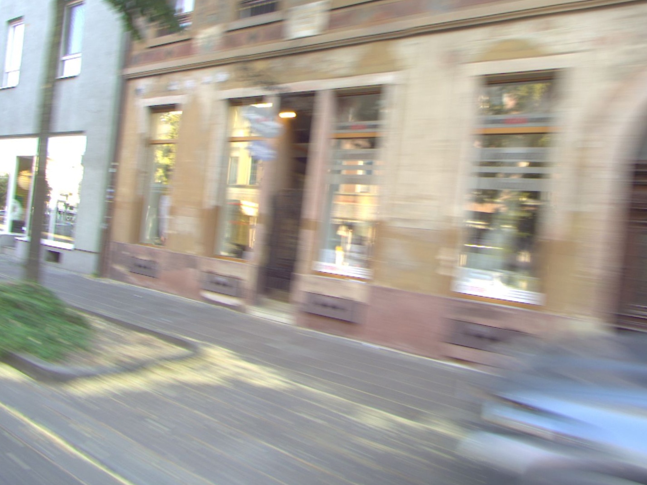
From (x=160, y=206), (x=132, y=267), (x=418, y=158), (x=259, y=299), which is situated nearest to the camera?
(x=418, y=158)

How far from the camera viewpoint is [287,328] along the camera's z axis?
7305mm

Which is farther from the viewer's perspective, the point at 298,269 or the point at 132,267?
the point at 132,267

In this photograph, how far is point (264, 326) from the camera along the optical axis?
7.39 m

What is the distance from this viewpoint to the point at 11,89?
1393cm

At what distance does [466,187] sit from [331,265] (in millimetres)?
2531

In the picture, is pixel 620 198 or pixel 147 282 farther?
pixel 147 282

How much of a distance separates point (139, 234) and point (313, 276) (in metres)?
5.02

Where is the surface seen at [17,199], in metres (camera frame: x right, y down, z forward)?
(-10.94, -1.46, 17.33)

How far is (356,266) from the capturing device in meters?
7.35

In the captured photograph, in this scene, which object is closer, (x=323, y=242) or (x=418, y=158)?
(x=418, y=158)

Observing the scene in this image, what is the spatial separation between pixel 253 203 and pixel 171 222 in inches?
77.0

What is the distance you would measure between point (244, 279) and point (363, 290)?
2482 mm

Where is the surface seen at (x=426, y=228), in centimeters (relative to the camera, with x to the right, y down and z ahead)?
(146, -18, 625)

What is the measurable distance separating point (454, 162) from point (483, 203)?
19.7ft

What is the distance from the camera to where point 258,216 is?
8.15m

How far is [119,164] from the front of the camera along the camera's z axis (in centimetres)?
1085

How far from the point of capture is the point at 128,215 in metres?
10.5

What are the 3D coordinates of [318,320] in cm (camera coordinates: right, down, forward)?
(-6, 119, 714)

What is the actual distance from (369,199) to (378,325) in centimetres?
454

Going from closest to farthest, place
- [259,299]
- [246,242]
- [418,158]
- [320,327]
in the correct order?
[418,158] < [320,327] < [259,299] < [246,242]

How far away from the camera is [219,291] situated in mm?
8469

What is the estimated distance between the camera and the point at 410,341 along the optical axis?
20.4ft
